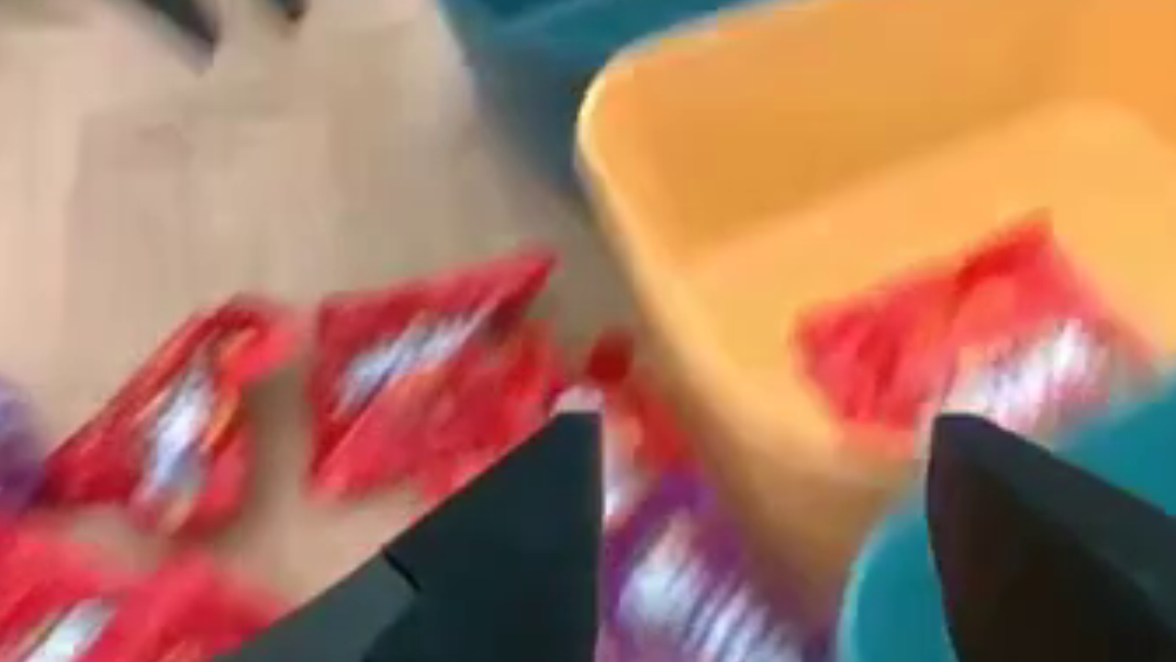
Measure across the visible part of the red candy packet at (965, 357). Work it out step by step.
True size ≈ 7.9 cm
Edge pixels: (838, 412), (1096, 302)
Size in the image = √((1096 − 838)² + (412 − 302)²) = 280 px
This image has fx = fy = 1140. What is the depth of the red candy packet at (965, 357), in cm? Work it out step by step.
Depth = focal length × true size / size in the image = 1140 × 7.9 / 280 = 32.2 cm
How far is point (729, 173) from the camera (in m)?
0.341
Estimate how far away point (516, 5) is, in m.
0.443
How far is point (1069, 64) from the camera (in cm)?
37.1
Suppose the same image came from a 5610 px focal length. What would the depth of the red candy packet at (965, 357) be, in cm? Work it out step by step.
Depth = focal length × true size / size in the image = 5610 × 7.9 / 280 = 158.3 cm
